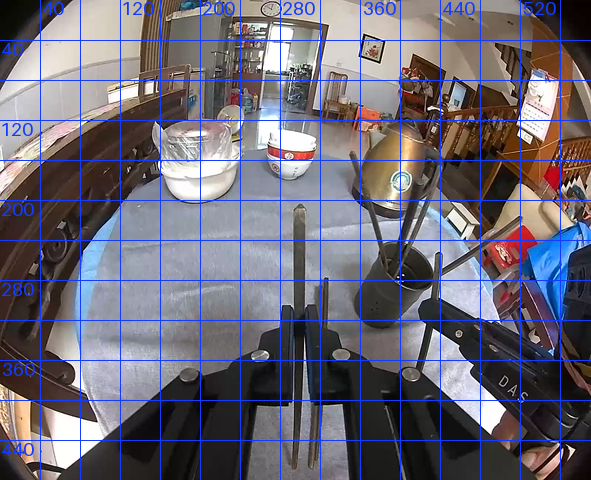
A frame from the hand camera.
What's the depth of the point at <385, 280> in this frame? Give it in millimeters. 247 millimetres
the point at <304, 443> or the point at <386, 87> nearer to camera The point at <304, 443>
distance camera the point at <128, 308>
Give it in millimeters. 255 millimetres
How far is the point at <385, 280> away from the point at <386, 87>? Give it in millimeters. 5022 millimetres
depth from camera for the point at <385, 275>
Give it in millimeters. 245 millimetres
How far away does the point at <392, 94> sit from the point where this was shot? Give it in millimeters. 3551 millimetres
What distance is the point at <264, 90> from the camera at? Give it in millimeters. 3757 millimetres
